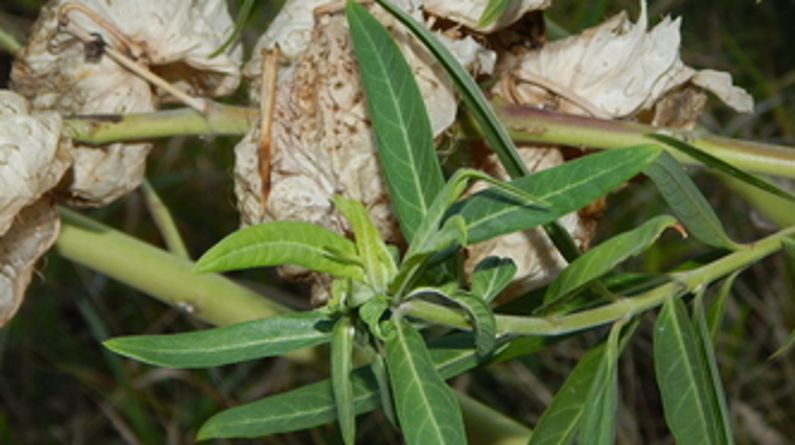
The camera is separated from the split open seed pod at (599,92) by 35.0 centimeters.
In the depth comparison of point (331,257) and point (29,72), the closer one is point (331,257).
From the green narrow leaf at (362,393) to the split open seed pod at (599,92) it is 7.1 centimeters.
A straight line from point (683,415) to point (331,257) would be 7.5 centimeters long.
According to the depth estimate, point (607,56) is 34.8 centimeters from the camera.
